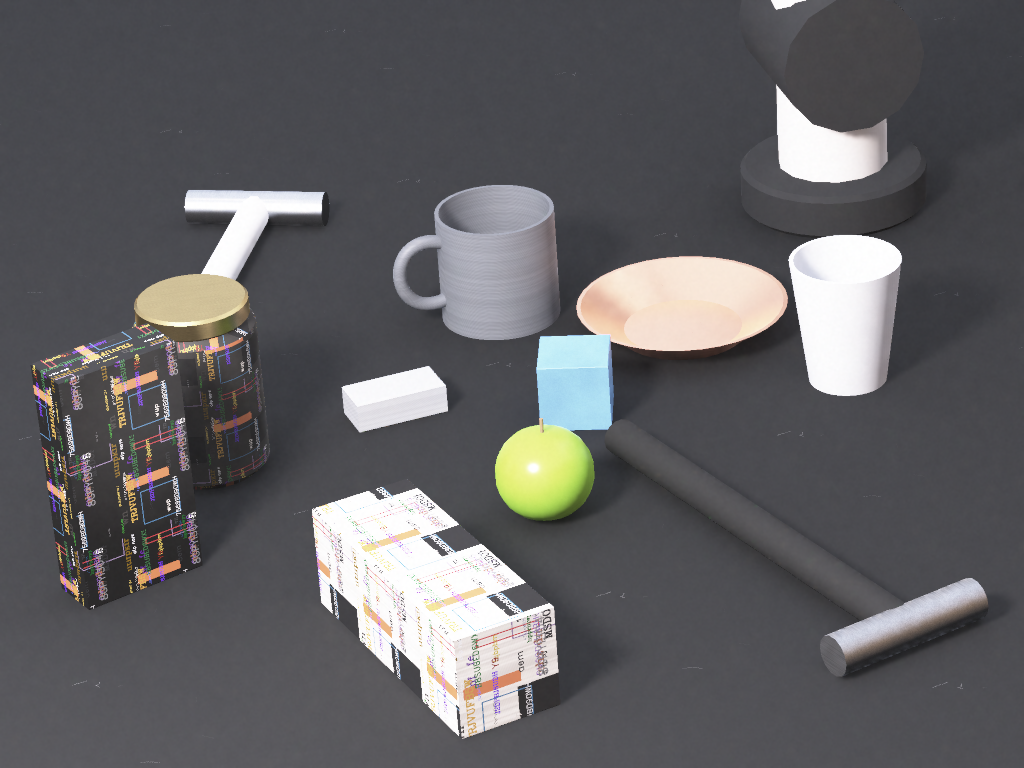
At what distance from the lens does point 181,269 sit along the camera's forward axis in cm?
279.8

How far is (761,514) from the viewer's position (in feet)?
7.733

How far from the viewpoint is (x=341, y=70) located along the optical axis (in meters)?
3.130

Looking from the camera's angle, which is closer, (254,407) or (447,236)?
(254,407)

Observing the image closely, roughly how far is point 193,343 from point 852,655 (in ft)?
1.675

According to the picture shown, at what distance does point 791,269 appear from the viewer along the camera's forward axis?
8.275 ft

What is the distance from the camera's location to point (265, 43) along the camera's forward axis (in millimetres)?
3196

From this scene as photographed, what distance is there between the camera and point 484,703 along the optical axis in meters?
2.188

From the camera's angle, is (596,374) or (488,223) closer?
(596,374)

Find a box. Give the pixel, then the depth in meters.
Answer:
(117,464), 2.325 meters

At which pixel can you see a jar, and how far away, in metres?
(214, 373), 2.441 metres

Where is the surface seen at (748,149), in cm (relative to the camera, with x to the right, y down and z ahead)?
(19.0, -18.8, 293.0)

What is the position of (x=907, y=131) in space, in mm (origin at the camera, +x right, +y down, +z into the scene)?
(319, -204, 2941)

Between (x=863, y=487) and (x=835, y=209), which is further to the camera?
(x=835, y=209)

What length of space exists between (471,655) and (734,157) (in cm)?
84.8

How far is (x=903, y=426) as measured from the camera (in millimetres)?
2503

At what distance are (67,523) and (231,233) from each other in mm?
503

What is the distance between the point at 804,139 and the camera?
9.094 feet

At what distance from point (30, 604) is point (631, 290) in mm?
556
